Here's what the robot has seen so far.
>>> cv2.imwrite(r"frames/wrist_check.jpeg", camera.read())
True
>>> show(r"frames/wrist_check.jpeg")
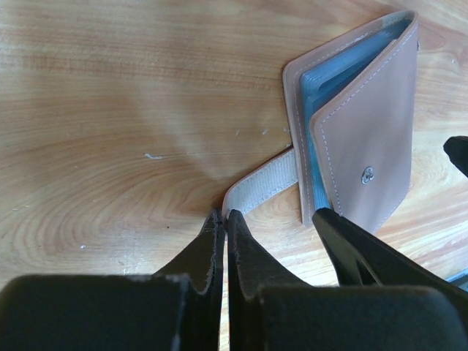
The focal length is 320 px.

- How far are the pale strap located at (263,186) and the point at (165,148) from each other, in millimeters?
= 58
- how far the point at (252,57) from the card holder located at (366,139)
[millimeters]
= 65
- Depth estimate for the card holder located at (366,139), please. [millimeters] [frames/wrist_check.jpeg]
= 146
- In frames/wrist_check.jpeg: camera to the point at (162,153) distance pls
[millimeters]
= 124
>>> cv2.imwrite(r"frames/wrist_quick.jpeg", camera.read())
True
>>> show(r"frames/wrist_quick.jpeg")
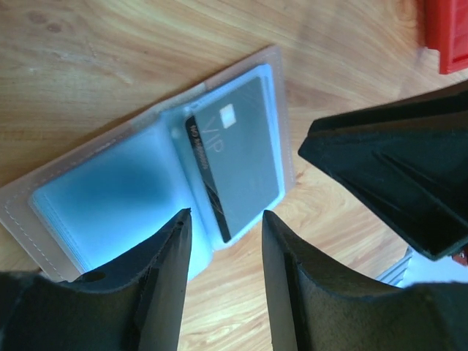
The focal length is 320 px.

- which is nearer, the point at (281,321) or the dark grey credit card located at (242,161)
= point at (281,321)
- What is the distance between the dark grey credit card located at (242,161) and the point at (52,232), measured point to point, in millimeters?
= 101
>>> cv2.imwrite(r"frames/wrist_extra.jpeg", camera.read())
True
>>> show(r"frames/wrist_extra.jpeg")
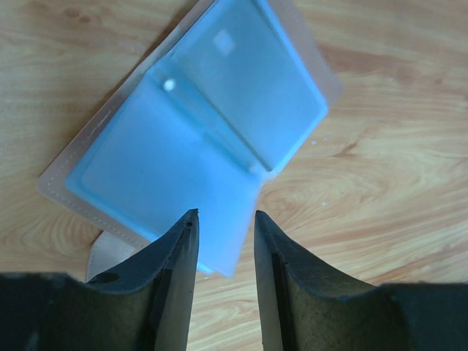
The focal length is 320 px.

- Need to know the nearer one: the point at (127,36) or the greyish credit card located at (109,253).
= point at (127,36)
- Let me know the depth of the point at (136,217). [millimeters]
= 160
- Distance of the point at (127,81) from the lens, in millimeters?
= 150
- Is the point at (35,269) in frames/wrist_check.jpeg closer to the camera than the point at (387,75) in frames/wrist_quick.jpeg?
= Yes
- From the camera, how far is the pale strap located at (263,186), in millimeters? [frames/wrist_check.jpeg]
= 160
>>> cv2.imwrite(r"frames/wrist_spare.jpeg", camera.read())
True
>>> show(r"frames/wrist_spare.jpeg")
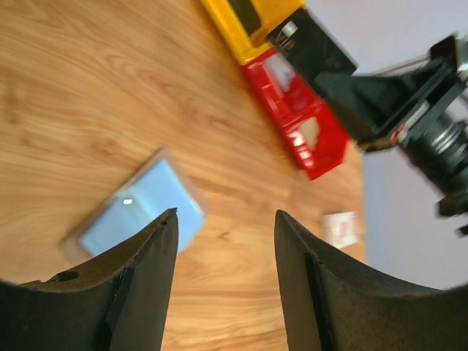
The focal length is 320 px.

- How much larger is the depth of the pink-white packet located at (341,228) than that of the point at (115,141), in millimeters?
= 315
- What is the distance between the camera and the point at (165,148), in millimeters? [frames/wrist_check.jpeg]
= 124
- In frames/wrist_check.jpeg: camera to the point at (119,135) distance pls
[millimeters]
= 112
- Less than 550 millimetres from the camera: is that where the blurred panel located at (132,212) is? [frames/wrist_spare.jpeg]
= Yes
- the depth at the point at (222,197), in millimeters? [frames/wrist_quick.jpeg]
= 179
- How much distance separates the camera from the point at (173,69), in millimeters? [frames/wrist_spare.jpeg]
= 405
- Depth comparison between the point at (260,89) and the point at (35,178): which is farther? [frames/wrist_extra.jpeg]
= point at (260,89)
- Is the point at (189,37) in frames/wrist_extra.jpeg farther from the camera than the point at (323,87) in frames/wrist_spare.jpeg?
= No
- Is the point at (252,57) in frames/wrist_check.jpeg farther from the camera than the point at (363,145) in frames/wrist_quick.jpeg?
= No
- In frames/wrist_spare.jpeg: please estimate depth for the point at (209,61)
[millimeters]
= 458
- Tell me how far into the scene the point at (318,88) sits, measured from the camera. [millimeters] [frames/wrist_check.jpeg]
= 140
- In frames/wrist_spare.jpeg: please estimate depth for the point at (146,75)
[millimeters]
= 372
